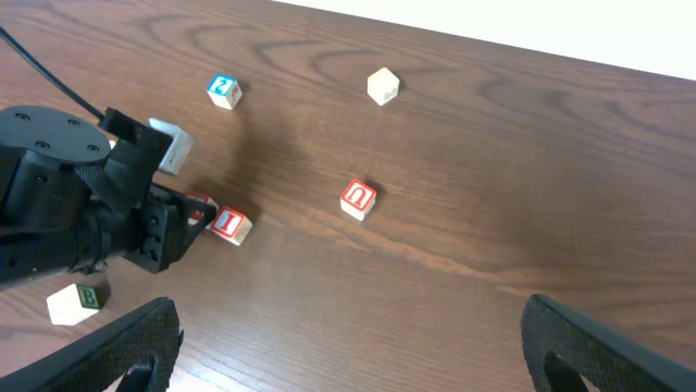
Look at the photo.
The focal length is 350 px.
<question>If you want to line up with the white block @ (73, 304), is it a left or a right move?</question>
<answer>left</answer>
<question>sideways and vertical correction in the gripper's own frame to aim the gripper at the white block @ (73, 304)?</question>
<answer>left: 28.2 cm / down: 18.2 cm</answer>
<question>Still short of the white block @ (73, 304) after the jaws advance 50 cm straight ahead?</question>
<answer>nope</answer>
